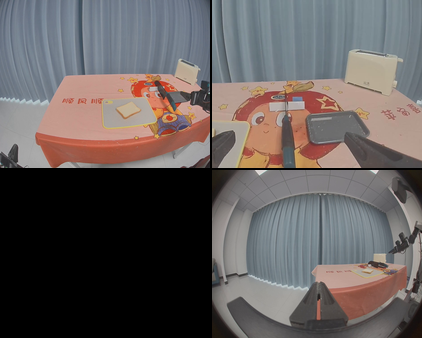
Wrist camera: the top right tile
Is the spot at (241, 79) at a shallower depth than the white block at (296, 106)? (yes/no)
No.
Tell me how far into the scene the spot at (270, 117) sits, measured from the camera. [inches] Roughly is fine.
13in.
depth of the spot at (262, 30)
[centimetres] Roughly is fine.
90cm.
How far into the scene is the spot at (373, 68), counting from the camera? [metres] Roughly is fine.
0.50m.
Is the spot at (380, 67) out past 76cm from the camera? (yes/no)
No.
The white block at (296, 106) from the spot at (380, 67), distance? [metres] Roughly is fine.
0.38m.
